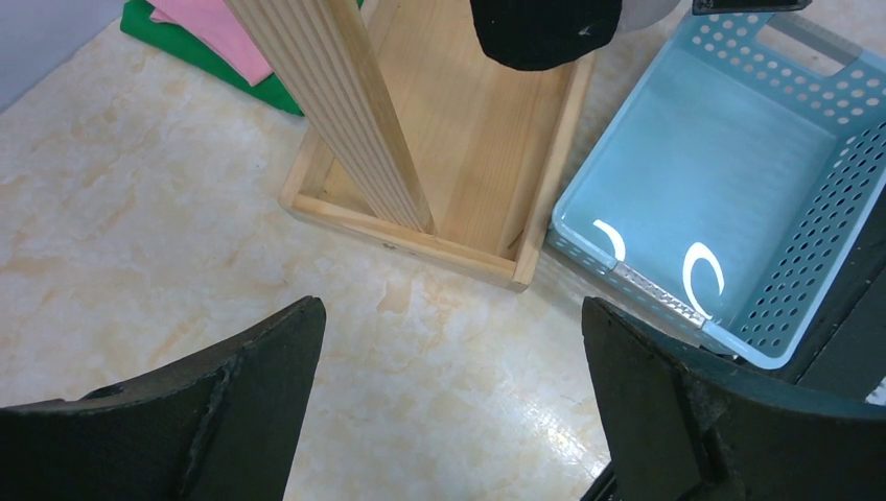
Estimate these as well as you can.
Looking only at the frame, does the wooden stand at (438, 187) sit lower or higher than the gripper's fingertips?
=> In the frame, the wooden stand at (438, 187) appears higher than the gripper's fingertips.
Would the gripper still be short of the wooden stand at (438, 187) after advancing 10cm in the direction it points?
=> Yep.
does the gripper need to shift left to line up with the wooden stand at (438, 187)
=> Yep.
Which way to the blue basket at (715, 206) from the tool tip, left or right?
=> The answer is right.
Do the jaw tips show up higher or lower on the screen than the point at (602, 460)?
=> The jaw tips are higher in the photo.
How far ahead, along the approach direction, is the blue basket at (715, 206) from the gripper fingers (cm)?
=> Around 24.1cm forward.
